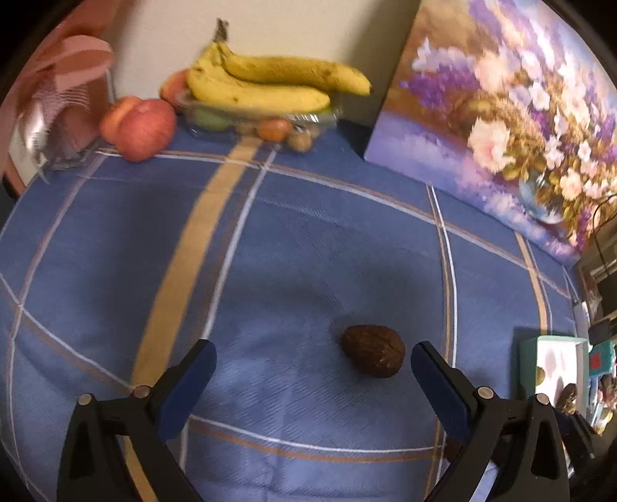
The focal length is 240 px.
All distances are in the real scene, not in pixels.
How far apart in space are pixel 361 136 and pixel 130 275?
0.319 m

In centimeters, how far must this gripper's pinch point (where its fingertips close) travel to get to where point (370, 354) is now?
4.2

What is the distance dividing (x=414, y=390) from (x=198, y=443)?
160mm

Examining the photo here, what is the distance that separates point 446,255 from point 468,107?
0.589 feet

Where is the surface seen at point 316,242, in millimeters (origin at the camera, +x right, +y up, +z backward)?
(4, 23, -191)

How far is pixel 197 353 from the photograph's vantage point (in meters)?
0.087

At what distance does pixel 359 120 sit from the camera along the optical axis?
30.1cm

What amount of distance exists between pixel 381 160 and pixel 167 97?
11.17 inches

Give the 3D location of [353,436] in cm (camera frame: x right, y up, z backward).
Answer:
(2.8, -11.3, -13.2)

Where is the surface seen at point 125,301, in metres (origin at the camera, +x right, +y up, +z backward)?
(-0.141, -0.023, -0.137)

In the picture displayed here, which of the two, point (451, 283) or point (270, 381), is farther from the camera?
point (451, 283)

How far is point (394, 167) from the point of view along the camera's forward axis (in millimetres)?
259

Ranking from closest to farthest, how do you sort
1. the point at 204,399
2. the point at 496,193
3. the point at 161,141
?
the point at 204,399 < the point at 161,141 < the point at 496,193

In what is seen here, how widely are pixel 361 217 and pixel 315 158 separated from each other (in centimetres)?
9.0

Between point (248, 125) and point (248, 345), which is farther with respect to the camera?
point (248, 125)

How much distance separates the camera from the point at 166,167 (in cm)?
19.9

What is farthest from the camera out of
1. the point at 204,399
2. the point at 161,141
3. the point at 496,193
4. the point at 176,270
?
the point at 496,193

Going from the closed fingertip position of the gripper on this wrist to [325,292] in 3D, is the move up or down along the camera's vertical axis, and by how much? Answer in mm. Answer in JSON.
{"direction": "up", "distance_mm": 19}

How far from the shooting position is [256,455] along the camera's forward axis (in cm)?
11.5

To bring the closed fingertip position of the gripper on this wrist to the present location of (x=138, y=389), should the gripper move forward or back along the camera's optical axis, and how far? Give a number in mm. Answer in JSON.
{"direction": "back", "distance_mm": 70}

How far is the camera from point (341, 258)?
189mm

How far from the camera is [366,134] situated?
0.966 ft

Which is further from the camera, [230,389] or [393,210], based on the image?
[393,210]

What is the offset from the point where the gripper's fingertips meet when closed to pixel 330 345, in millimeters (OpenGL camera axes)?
(13, -17, -27)

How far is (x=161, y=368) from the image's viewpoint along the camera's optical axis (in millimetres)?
126

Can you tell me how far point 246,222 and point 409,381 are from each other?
181 mm

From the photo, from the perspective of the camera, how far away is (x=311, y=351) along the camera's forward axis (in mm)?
154
